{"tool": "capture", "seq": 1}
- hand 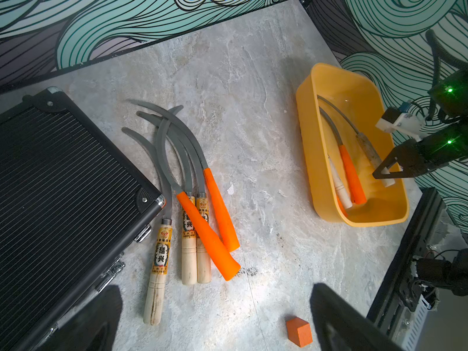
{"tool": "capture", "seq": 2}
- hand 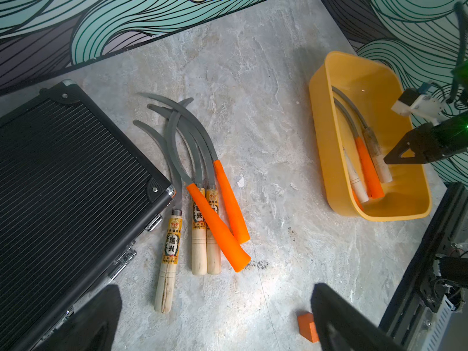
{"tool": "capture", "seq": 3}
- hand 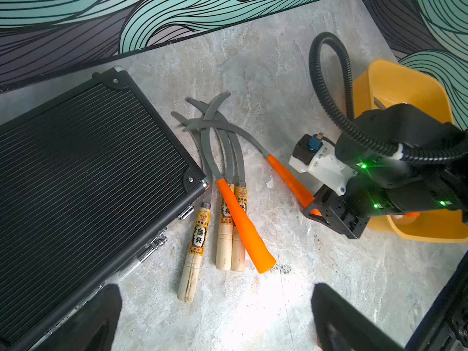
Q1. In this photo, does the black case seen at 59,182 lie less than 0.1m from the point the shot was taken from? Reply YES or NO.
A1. NO

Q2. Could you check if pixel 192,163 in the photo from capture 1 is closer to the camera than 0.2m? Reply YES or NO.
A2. NO

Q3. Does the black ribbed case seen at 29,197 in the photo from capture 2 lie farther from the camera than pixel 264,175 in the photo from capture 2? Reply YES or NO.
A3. NO

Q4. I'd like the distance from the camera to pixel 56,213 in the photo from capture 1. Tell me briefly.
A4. It's about 0.206m away.

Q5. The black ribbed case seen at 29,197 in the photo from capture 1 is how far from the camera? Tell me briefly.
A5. Depth: 0.198m.

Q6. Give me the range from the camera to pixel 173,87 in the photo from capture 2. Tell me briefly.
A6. Close to 0.369m.

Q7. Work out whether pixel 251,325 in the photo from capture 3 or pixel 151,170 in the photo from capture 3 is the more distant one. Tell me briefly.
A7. Pixel 251,325 in the photo from capture 3 lies farther out.

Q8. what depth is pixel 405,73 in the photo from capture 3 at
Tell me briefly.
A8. It's 0.495m away.

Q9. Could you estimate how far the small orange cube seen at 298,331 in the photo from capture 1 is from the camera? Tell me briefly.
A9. Looks like 0.347m.

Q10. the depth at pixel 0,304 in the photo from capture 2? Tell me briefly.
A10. Roughly 0.173m from the viewpoint.

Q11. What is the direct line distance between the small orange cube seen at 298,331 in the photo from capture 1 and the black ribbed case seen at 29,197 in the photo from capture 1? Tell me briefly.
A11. ~0.434m

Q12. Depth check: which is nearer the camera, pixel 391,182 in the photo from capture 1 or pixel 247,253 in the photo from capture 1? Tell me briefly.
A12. Closer: pixel 247,253 in the photo from capture 1

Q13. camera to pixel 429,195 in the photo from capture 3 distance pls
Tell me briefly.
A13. Around 0.217m.

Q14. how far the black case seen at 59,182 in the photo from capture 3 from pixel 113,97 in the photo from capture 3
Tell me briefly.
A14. 0.118m

